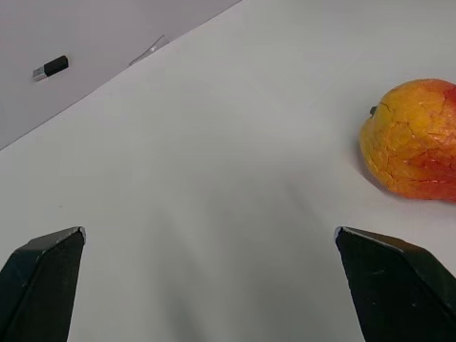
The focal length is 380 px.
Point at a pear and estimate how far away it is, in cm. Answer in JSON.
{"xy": [429, 138], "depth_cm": 15.8}
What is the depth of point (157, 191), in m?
0.241
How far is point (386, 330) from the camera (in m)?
0.080
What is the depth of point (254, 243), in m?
0.201
